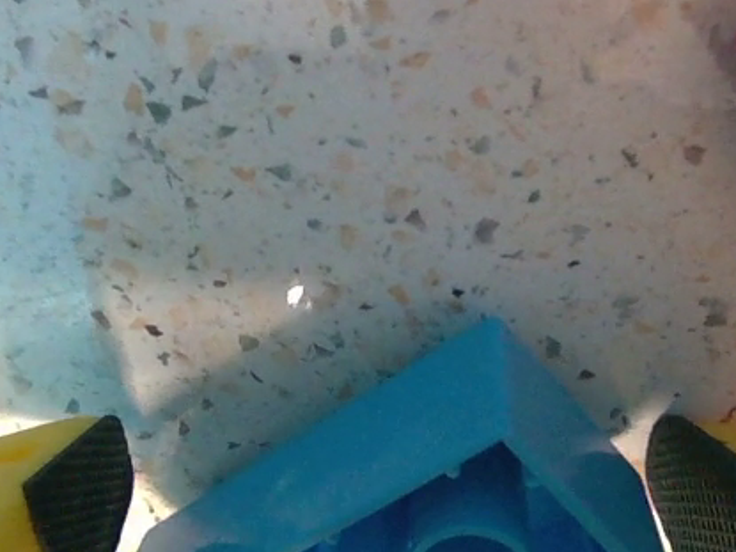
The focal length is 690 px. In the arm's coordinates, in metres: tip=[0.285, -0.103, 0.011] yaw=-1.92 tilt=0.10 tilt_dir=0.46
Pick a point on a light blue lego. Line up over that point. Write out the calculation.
Light blue lego: pixel (460, 499)
Where the gripper would land: (392, 455)
Offset right in the picture: about 0.009 m
Offset up in the picture: about 0.011 m, ignoring height (the point only appears below the landing spot because of the viewpoint)
Picture right, in the arm's axes = (cos(yaw), sin(yaw)) = (cos(-1.92), sin(-1.92)) = (-0.342, -0.940)
Picture up, in the arm's axes = (-sin(yaw), cos(yaw)) = (0.940, -0.342)
Move = offset right * picture right + offset up * picture up = 0.009 * (-0.342, -0.940) + 0.011 * (0.940, -0.342) = (0.007, -0.012) m
Target = tip + move = (0.285, -0.103) + (0.007, -0.012) = (0.292, -0.115) m
Length of the move = sqrt(0.007^2 + (-0.012)^2) = 0.014 m
Already lined up (within 0.02 m)? 0.014 < 0.02, so yes
